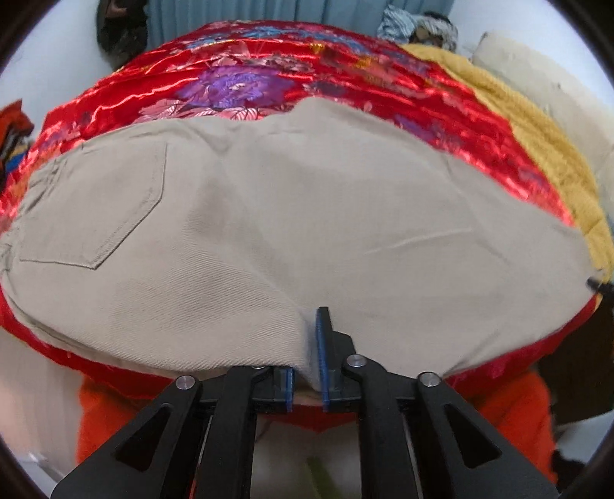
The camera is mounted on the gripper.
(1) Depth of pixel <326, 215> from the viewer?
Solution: Approx. 16.9 centimeters.
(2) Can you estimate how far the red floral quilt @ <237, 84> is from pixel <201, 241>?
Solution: Approx. 30.8 centimeters.
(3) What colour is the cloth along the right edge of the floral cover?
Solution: It is yellow.
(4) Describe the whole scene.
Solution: A beige garment with a stitched pocket lies across a shiny red cover with a floral pattern, and a black gripper reaches in from the bottom of the view. A yellow cloth lies along the right side of the cover. Blue curtain-like material and a pale wall are visible in the background.
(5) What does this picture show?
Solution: A dark two-fingered gripper is at a piece of beige clothing with a pocket, which is spread over a shiny red floral cover.
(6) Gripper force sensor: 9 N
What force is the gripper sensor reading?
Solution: 9 N
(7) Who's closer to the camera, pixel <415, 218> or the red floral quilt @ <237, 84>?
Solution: Pixel <415, 218>.
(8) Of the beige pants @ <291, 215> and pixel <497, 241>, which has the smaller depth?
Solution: The beige pants @ <291, 215>.
